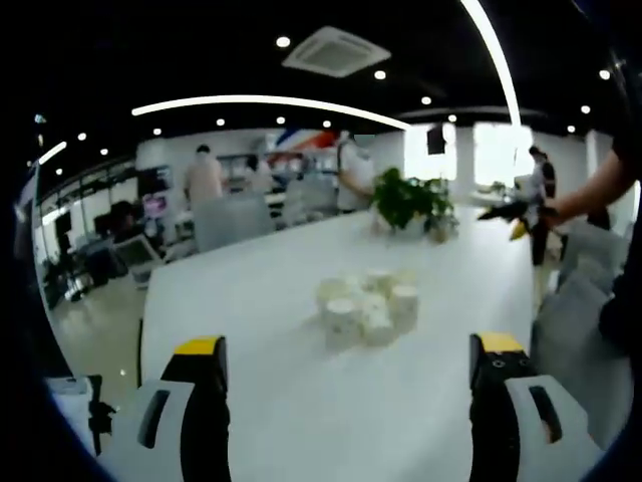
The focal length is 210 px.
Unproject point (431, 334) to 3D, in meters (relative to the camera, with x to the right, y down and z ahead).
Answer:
(0.176, 0.174, 0.374)

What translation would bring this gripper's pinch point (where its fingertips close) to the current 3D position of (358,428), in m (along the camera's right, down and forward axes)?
(0.023, 0.191, 0.085)

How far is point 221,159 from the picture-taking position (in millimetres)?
4036

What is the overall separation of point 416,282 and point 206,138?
5246 mm

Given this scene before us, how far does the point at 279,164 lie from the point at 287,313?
524.8 cm

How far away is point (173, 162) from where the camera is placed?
327.1cm

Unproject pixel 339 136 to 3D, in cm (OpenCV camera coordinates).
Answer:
(-11.6, -334.5, 583.7)

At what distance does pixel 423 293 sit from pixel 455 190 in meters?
5.233

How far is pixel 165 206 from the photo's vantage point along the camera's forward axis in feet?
7.347

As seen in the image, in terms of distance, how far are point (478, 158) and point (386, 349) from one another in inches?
213.73

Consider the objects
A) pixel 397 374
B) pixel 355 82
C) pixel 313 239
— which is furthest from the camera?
pixel 355 82

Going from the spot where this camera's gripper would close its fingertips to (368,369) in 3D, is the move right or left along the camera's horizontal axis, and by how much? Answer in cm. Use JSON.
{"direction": "right", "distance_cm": 4.5}

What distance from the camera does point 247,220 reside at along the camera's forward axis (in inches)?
42.29

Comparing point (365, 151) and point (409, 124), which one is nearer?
point (365, 151)

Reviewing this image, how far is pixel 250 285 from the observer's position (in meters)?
0.600

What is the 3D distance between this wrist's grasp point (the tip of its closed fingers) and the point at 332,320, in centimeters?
24.1

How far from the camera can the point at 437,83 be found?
2814 millimetres

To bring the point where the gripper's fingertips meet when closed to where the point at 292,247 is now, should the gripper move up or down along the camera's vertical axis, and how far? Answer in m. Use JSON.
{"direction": "up", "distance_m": 0.049}

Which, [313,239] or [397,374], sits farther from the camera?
[313,239]

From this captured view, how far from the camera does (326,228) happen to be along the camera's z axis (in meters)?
1.193

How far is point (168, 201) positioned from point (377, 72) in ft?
11.628

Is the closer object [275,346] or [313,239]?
[275,346]

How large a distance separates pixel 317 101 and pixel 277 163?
6.700 feet

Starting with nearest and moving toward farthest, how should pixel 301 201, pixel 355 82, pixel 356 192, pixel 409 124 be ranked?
1. pixel 356 192
2. pixel 301 201
3. pixel 355 82
4. pixel 409 124

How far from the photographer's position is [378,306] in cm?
38.6

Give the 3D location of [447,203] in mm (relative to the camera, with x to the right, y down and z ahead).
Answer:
(451, -189, 833)

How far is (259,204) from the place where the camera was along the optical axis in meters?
1.124
